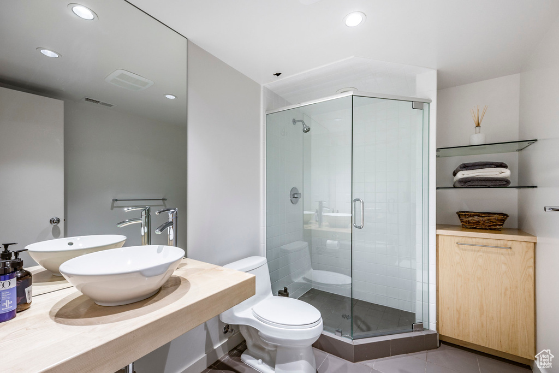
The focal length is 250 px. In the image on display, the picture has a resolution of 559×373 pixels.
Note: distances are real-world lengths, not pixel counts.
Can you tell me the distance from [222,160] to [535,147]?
89.4 inches

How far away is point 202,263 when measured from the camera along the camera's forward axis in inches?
58.1

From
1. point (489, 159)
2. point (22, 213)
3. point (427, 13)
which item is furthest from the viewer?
point (489, 159)

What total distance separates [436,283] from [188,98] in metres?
2.34

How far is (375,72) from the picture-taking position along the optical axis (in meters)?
2.15

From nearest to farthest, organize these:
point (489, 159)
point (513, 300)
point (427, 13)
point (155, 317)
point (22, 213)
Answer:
point (155, 317), point (22, 213), point (427, 13), point (513, 300), point (489, 159)

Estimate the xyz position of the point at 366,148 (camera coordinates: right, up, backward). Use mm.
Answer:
(698, 302, -2043)

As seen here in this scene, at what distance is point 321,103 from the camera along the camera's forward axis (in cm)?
212

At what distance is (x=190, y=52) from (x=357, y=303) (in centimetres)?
222

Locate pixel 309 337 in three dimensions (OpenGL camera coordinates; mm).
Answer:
(180, -897, -1517)

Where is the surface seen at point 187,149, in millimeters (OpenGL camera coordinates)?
(-610, 246, -1690)

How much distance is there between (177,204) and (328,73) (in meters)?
1.61

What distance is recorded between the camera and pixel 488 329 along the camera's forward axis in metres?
1.85

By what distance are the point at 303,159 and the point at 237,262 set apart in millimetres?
1060

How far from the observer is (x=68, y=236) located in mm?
1194

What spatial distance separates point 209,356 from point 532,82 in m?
3.07

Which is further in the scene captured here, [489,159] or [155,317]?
[489,159]

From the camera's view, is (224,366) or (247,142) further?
(247,142)

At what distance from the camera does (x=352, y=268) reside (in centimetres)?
201

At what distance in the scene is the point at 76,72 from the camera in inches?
48.5

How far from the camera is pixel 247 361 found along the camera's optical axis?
1805 mm

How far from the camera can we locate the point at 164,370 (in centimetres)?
151
